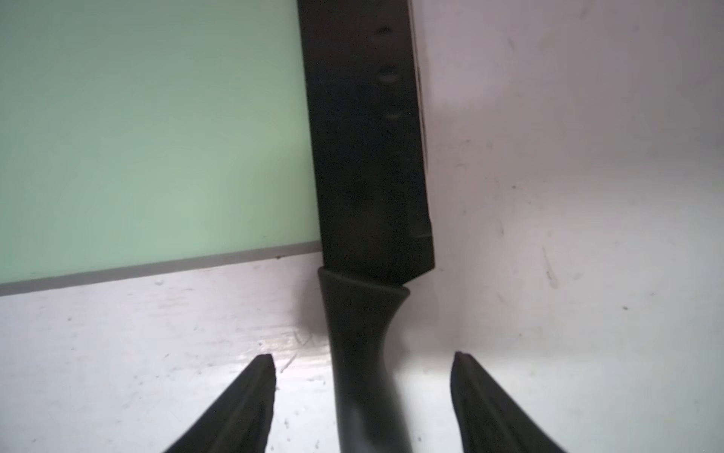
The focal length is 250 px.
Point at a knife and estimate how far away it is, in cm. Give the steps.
Position in the image: (358, 49)
Edges: (320, 228), (429, 220)
Apparent size = √((429 − 320)² + (228 − 220)²) = 109 px
Real size ≈ 4.5 cm
Distance = focal length × real size ÷ apparent size = 250 × 4.5 ÷ 109 = 10.3 cm
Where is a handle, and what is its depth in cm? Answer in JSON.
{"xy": [363, 302], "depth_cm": 9.3}
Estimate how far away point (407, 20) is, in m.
0.10
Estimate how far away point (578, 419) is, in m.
0.12
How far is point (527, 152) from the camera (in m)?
0.10
